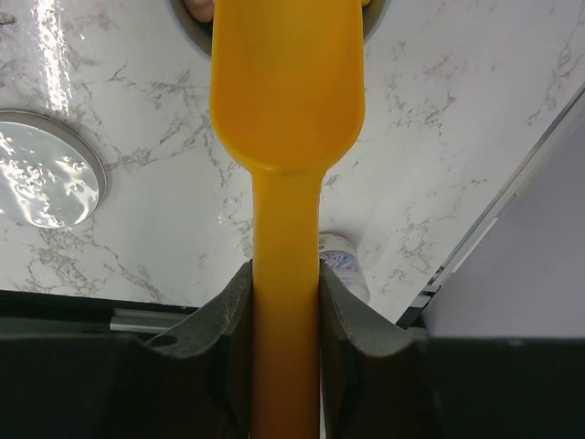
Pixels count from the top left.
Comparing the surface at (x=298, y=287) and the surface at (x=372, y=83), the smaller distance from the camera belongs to the surface at (x=298, y=287).
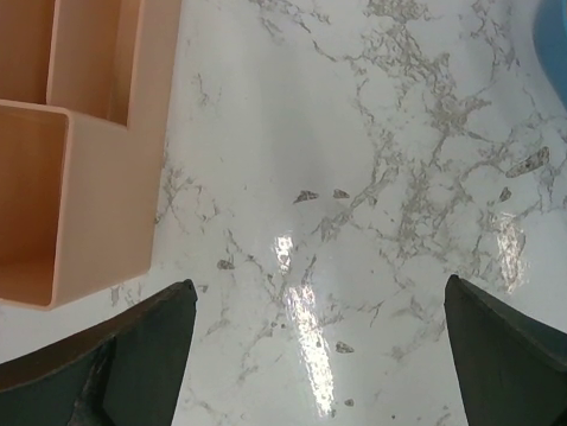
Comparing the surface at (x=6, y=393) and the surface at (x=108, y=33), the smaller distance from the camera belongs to the surface at (x=6, y=393).
